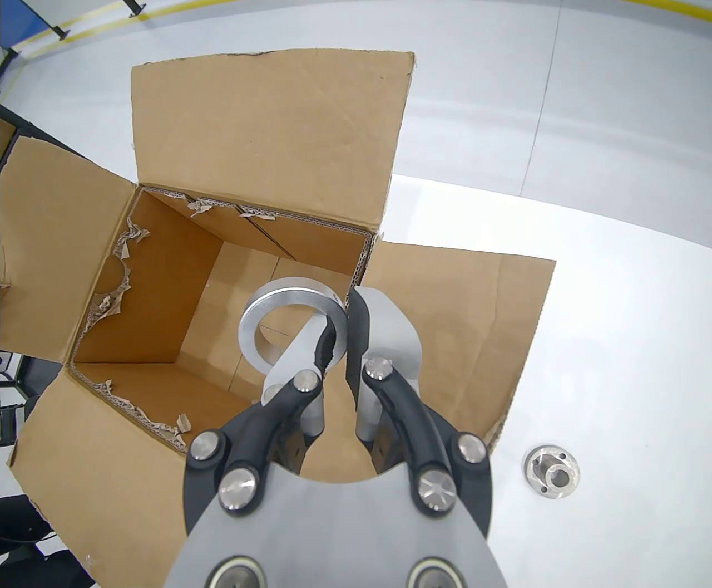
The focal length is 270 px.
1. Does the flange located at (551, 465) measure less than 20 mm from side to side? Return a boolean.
false
